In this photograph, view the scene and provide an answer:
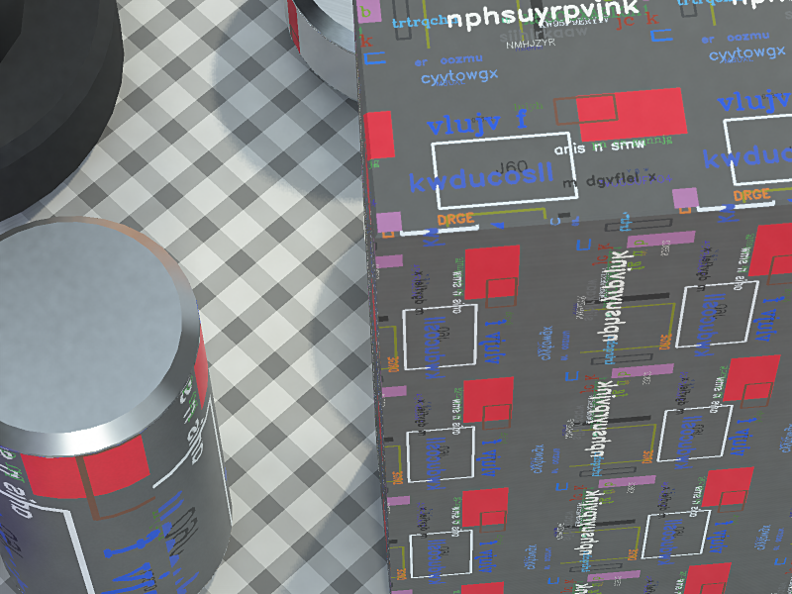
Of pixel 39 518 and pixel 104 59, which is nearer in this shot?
pixel 39 518

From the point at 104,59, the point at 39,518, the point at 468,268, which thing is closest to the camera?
the point at 468,268

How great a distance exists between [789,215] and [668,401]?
0.085 m

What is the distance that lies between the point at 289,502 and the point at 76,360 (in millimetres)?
131

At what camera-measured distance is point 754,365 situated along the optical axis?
620 millimetres

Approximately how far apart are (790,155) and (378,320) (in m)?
0.095

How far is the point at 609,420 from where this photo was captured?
2.095 feet

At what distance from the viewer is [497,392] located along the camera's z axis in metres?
0.620

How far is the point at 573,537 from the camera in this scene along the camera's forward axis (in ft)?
2.291

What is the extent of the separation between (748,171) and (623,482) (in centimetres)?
13.4

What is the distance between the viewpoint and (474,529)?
688mm

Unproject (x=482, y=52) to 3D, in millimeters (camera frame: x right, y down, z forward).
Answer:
(18, -51, 573)

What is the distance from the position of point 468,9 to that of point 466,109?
25 mm

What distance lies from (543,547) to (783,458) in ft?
0.236

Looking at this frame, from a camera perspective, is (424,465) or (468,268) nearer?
(468,268)

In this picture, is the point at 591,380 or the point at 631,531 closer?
the point at 591,380

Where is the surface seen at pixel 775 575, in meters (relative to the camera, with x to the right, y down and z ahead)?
(0.102, 0.075, 0.733)

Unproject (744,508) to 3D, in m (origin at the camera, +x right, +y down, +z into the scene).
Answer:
(0.088, 0.054, 0.691)

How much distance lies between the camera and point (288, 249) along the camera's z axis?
2.659 ft

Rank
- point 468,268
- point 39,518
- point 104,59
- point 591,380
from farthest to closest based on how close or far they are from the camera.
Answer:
point 104,59 > point 39,518 > point 591,380 > point 468,268

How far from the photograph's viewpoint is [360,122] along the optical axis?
0.604m

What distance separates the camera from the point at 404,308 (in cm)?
58.1

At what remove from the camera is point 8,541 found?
71.7 cm
